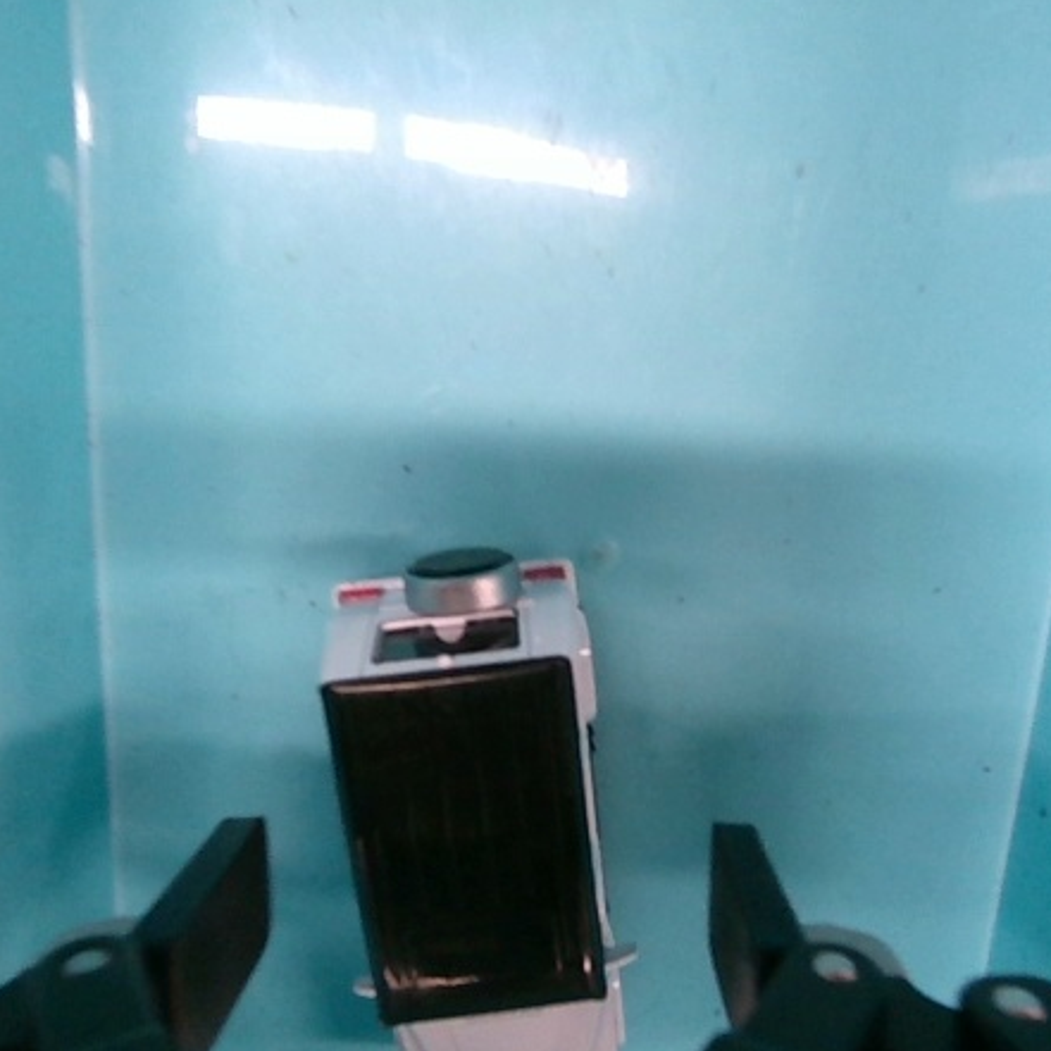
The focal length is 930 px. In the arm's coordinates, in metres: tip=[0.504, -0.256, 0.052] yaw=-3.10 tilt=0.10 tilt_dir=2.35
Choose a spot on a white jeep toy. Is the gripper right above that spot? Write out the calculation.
White jeep toy: at (475, 844)
Spot straight below the gripper: (495, 861)
Error right in the picture ≈ -0.004 m
Error up in the picture ≈ 0.005 m
Picture right, in the arm's axes = (cos(yaw), sin(yaw)) = (cos(-3.10), sin(-3.10)) = (-0.999, -0.042)
Picture up, in the arm's axes = (-sin(yaw), cos(yaw)) = (0.042, -0.999)
Move = error right × picture right + error up × picture up = -0.004 × (-0.999, -0.042) + 0.005 × (0.042, -0.999) = (0.004, -0.005) m
Goal = tip + move = (0.504, -0.256) + (0.004, -0.005) = (0.508, -0.261) m
Distance to move = √(0.004² + (-0.005)²) = 0.006 m
Lined up (within 0.02 m)? 0.006 < 0.02, so yes
